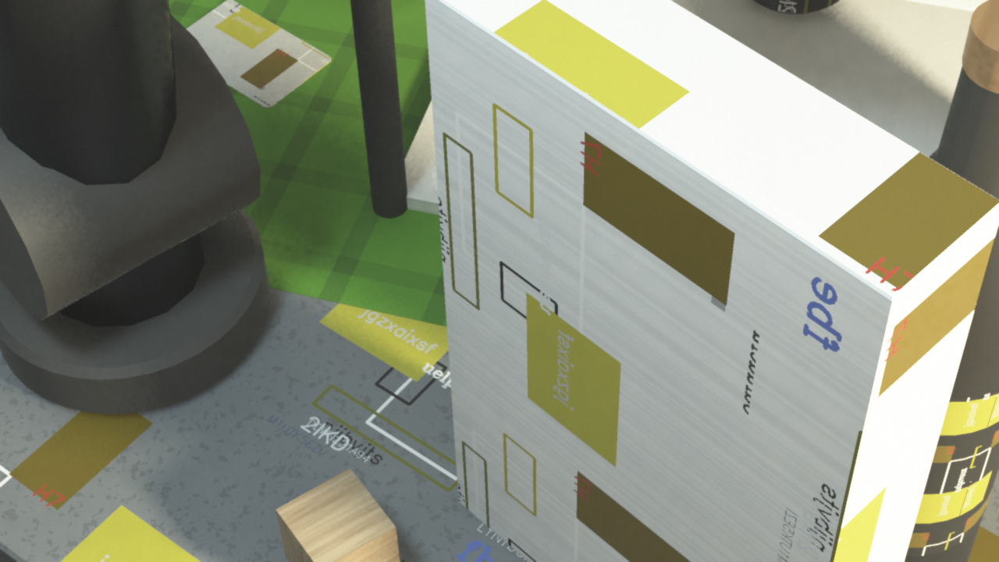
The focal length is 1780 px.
The image puts the card at pixel column 256, row 53 at a depth of one hundred three centimetres.
The range from the camera to pixel column 67, row 329 is eighty-five centimetres.
The card at pixel column 256, row 53 lies at a distance from pixel column 831, row 314 of about fifty-eight centimetres.
As the crow flies, pixel column 257, row 204 to pixel column 67, row 329 is fourteen centimetres.
